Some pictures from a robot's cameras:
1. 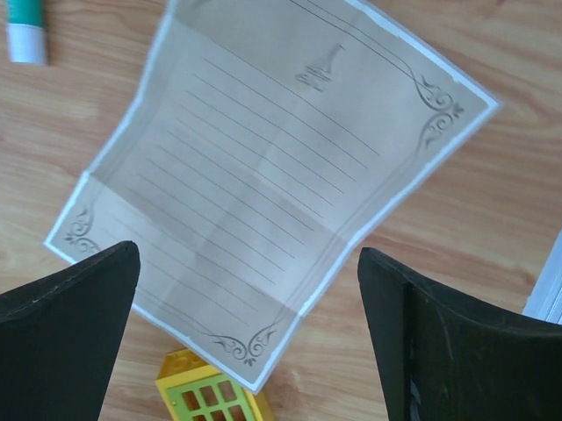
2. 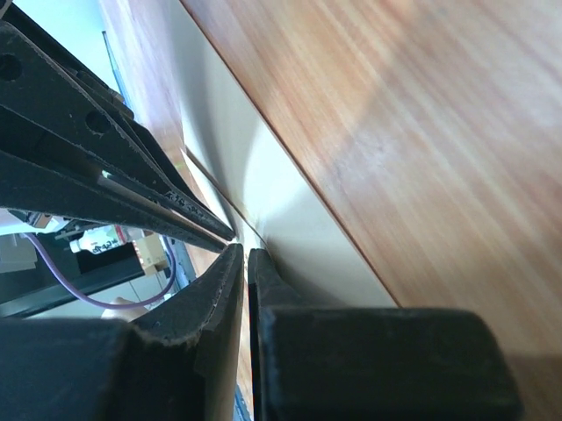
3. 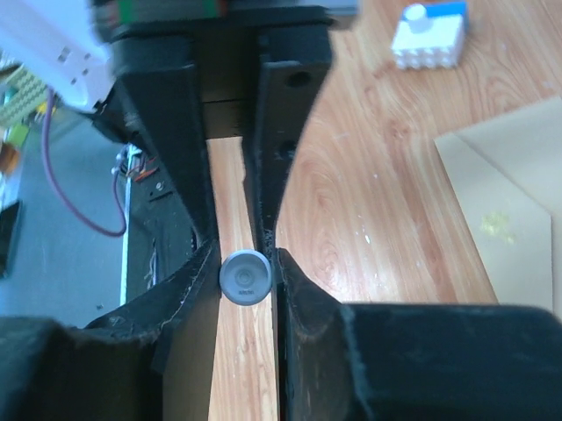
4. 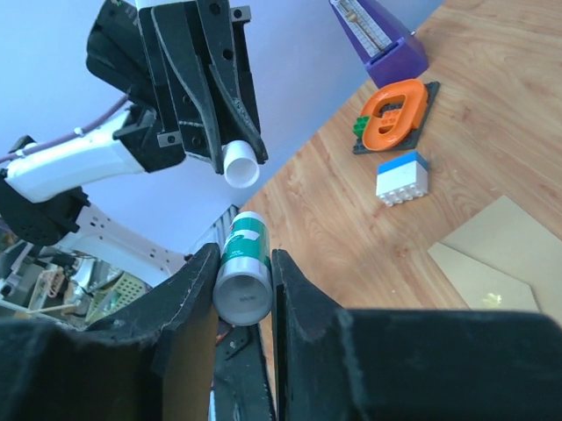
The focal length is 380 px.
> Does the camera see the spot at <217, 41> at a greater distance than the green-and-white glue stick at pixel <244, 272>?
Yes.
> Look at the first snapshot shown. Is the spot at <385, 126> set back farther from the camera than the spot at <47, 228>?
No.
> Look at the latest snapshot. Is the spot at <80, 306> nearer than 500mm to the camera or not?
No.
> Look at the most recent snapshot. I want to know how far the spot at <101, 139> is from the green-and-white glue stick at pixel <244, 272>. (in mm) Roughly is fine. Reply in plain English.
That's roughly 348mm.
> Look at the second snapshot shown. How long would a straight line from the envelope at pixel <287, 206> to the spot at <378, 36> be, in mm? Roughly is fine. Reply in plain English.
About 62mm.
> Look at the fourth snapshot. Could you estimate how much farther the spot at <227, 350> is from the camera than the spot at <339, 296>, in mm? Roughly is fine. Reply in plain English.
Estimated 109mm.
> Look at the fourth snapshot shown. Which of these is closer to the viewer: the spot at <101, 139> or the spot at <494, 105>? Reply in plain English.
That's the spot at <101, 139>.
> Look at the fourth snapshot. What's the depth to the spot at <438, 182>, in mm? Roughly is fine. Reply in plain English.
Roughly 531mm from the viewpoint.
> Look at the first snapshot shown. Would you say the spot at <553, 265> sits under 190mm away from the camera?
No.
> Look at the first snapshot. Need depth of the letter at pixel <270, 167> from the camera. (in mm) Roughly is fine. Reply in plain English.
Its depth is about 262mm.
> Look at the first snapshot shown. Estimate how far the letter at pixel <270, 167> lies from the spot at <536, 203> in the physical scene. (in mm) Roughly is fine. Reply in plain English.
They're about 192mm apart.
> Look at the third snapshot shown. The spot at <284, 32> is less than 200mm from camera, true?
Yes.
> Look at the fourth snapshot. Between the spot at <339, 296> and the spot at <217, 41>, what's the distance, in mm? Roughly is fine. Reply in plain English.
The distance is about 415mm.
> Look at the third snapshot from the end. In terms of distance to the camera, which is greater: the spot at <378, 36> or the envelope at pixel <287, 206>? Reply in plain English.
The envelope at pixel <287, 206> is more distant.
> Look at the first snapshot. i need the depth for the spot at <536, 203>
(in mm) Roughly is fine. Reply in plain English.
Its depth is about 278mm.
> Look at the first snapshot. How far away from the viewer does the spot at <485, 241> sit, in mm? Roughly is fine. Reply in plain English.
284mm.
